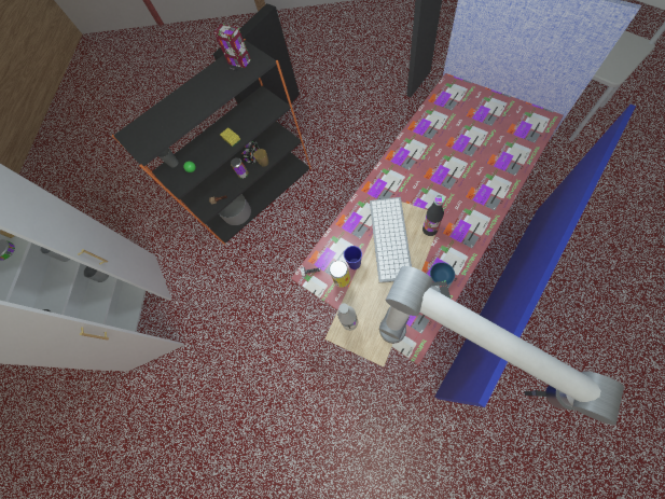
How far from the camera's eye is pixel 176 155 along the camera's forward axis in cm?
181.8

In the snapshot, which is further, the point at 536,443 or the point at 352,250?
the point at 536,443

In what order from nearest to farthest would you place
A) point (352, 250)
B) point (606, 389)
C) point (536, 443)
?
point (606, 389), point (352, 250), point (536, 443)

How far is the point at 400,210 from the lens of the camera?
1342mm

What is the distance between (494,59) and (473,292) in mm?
1174

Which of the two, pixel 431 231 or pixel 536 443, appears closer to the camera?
pixel 431 231

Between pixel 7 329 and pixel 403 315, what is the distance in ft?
4.394

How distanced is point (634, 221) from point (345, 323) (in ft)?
6.483

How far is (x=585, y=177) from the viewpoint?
1281 mm

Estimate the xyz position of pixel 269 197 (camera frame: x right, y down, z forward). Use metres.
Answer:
(-0.433, -0.358, 2.308)

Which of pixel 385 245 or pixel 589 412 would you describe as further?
pixel 385 245

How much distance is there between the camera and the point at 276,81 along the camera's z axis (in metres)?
2.381

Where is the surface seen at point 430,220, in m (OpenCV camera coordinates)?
(0.354, -0.104, 1.191)

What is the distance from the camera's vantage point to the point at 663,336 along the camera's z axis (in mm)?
1682

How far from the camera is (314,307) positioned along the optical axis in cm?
198.1

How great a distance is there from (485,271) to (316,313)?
1023mm

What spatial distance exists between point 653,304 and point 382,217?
5.317 feet

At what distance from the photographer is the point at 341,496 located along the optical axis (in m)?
1.607

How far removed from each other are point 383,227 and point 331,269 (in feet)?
0.987

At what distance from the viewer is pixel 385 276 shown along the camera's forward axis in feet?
4.092

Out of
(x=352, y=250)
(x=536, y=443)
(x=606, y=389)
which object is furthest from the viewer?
(x=536, y=443)

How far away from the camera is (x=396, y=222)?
132.4 cm

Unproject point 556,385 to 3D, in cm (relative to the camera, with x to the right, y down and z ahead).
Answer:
(45.0, 27.3, 66.1)
